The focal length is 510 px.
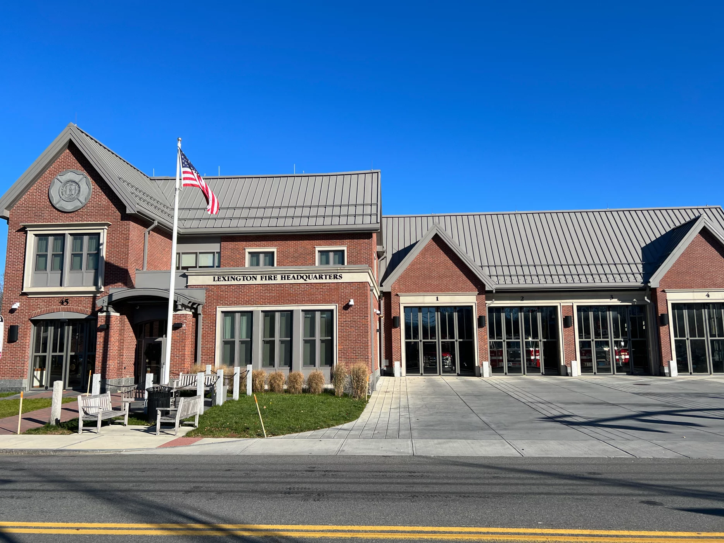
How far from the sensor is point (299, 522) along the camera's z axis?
616 centimetres

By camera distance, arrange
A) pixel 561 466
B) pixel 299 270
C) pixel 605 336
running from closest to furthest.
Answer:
pixel 561 466 → pixel 299 270 → pixel 605 336

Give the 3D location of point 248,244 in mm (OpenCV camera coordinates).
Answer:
(-5953, -1413, 26795)

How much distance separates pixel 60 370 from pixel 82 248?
5.26 metres

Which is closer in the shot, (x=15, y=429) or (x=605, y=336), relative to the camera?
(x=15, y=429)

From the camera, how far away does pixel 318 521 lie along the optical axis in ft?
20.3

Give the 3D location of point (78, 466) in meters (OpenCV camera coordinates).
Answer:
(-5.22, 3.58, 9.34)

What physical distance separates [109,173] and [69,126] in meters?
3.06

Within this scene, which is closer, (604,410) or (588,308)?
(604,410)

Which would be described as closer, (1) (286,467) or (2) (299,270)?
(1) (286,467)

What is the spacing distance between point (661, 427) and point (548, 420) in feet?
8.82

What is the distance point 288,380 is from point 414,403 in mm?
4938

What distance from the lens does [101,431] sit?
12.7 metres

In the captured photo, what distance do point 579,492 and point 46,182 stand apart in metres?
24.3

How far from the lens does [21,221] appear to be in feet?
73.7

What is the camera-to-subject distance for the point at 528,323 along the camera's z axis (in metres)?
30.3

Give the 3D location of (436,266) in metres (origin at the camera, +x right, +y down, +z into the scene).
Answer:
(4.35, -0.30, 30.08)

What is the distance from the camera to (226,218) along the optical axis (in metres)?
27.7

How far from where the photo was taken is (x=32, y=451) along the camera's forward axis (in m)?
10.6

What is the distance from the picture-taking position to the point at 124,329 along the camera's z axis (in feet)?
69.6

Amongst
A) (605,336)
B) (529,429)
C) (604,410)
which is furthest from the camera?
(605,336)

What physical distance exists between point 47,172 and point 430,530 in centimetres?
2383

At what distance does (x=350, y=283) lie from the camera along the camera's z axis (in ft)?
71.3
